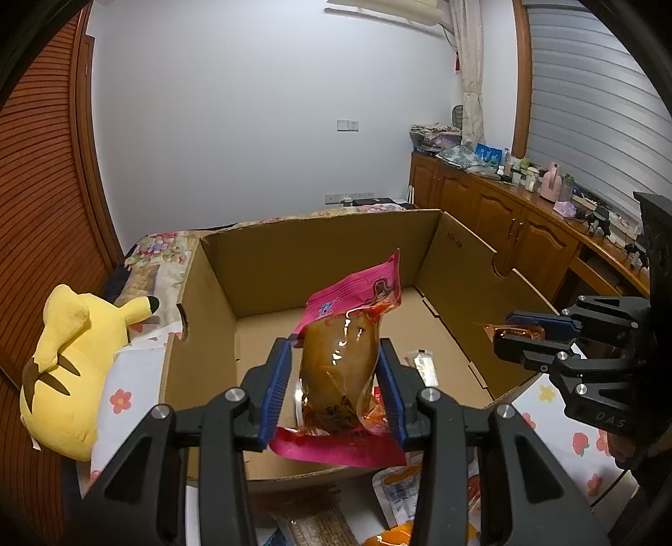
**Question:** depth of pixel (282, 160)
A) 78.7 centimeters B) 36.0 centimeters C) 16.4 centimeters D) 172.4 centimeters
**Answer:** D

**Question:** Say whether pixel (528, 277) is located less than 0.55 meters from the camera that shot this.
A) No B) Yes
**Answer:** A

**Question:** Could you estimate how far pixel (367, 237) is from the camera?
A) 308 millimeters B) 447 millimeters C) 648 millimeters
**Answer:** A

